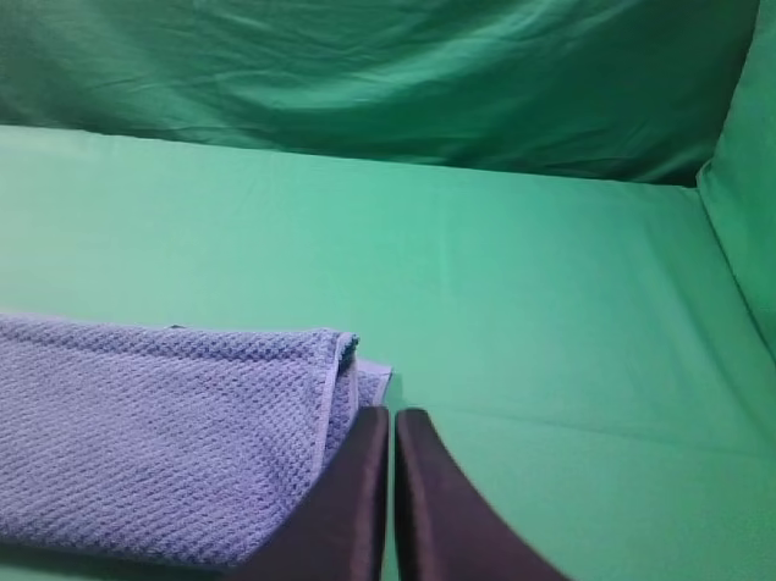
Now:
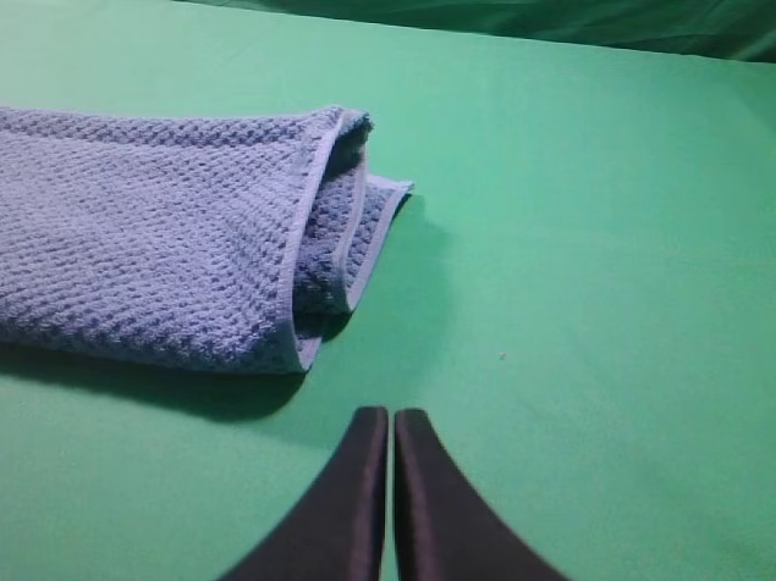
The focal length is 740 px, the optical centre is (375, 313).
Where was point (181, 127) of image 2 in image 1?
[213, 343]
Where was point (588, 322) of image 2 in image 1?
[526, 492]
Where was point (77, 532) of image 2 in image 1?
out of view
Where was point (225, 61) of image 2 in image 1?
[230, 232]
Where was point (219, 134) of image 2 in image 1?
[244, 351]
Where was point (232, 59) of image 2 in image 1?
[236, 228]
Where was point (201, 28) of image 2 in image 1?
[204, 191]
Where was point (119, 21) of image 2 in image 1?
[134, 190]
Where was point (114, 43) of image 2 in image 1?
[135, 218]
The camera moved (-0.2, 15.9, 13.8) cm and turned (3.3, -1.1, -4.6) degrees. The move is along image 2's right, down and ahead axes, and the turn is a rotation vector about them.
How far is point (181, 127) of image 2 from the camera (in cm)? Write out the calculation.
Same point in image 1: (213, 343)
Lens distortion: small
Without the rotation = (213, 343) rotated by (-3.3, 1.1, 4.6) degrees = (224, 373)
Disparity in y = 373 − 127 = 246 px
Pixels from centre = 373 − 313 = 60 px
Depth = (focal length × move down − pixels from centre × move ahead) ÷ disparity = (740 × 15.9 − 60 × 13.8) ÷ 246 = (11766 − 828) ÷ 246 = 10938 ÷ 246 = 44.5 cm
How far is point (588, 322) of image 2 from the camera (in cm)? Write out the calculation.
Same point in image 1: (526, 492)
Lens distortion: small
Without the rotation = (526, 492) rotated by (-3.3, 1.1, 4.6) degrees = (527, 551)
Disparity in y = 551 − 322 = 229 px
Pixels from centre = 551 − 313 = 238 px
Depth = (focal length × move down − pixels from centre × move ahead) ÷ disparity = (740 × 15.9 − 238 × 13.8) ÷ 229 = (11766 − 3284.4) ÷ 229 = 8481.6 ÷ 229 = 37.0 cm
